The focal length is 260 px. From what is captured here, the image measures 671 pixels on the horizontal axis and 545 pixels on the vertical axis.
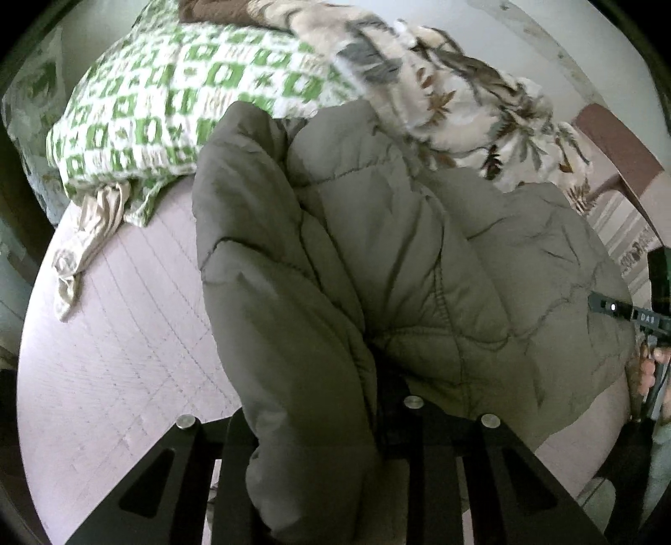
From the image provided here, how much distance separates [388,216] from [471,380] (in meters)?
0.089

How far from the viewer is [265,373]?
0.064 meters

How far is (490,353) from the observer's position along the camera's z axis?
0.107 m

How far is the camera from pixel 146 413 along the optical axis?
0.637ft

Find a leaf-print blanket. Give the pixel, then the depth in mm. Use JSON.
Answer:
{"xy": [461, 97], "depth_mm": 352}

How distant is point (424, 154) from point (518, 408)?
38.4cm

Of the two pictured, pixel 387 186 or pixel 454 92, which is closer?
pixel 387 186

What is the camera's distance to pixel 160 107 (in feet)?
0.652

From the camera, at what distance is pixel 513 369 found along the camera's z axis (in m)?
0.103

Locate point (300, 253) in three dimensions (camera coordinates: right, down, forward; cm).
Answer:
(-1.5, -1.5, 11.1)

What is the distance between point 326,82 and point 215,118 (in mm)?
137

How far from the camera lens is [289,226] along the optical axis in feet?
0.383

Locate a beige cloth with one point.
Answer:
(84, 247)

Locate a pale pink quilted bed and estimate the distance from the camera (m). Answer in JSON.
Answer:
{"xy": [117, 356], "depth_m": 0.212}

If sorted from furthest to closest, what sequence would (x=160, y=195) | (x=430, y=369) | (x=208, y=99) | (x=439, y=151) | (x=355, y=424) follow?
(x=439, y=151) > (x=160, y=195) > (x=208, y=99) > (x=430, y=369) > (x=355, y=424)

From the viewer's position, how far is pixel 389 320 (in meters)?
0.116

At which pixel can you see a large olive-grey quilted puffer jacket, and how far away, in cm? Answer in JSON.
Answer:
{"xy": [419, 273], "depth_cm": 11.3}

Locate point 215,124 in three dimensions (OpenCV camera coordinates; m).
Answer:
(-0.138, -0.191, 0.233)

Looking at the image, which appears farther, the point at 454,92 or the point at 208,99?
the point at 454,92

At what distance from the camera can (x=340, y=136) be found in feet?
0.433
